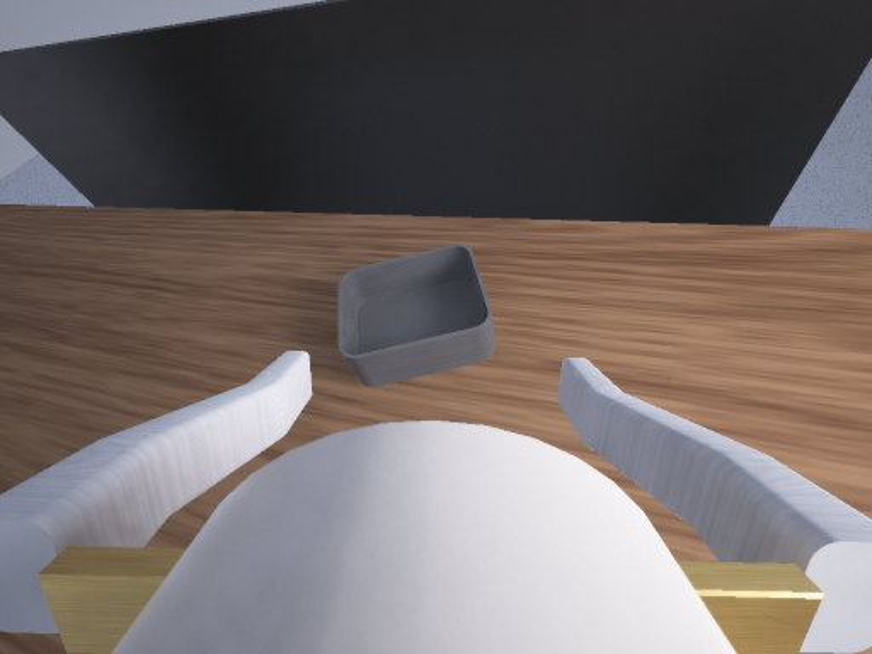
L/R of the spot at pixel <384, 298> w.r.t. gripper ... Left.
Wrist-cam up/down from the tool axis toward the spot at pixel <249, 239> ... Up.
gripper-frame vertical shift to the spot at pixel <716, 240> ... Up 2.9 cm.
